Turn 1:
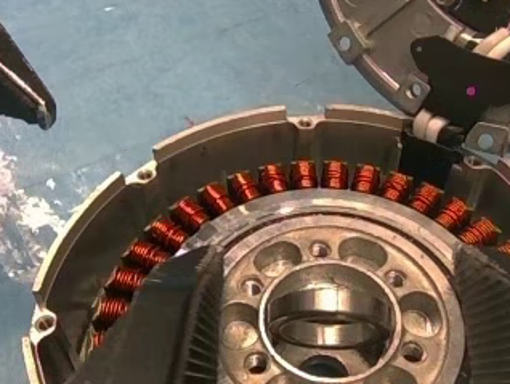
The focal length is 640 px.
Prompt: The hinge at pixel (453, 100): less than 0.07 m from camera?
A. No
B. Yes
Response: A.

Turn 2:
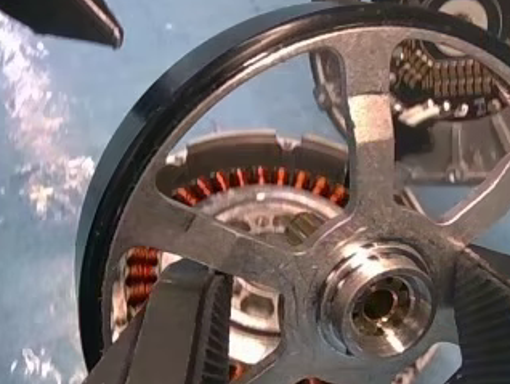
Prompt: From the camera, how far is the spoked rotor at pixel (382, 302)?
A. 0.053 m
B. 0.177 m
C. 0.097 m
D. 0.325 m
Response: C.

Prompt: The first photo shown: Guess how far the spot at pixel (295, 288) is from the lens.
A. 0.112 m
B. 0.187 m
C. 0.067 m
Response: A.

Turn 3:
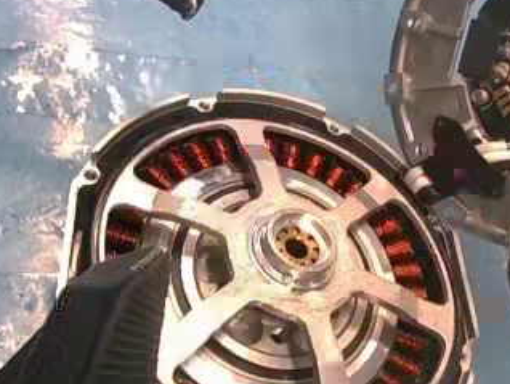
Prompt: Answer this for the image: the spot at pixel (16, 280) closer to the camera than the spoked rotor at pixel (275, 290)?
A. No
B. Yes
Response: A.

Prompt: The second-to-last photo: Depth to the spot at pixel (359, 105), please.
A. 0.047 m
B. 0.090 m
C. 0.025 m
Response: B.

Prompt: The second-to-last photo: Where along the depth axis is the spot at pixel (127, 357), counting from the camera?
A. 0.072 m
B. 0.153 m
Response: A.

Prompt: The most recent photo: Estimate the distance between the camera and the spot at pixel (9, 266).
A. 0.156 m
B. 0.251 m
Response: A.

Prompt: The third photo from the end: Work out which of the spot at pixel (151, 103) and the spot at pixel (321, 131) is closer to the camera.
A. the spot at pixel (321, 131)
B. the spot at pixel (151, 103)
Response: A.

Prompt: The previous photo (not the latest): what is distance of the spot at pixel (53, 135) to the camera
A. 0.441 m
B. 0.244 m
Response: B.

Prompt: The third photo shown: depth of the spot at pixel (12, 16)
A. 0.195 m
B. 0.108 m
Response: A.

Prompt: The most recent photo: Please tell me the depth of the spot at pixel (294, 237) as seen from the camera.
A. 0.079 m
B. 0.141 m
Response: B.

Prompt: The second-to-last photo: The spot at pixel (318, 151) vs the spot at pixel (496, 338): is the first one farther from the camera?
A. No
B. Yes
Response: B.

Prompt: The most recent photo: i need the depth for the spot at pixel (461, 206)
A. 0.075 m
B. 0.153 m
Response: B.

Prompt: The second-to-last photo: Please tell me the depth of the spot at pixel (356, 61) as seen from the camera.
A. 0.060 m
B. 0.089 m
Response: B.

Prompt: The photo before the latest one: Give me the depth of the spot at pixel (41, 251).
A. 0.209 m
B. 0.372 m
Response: A.

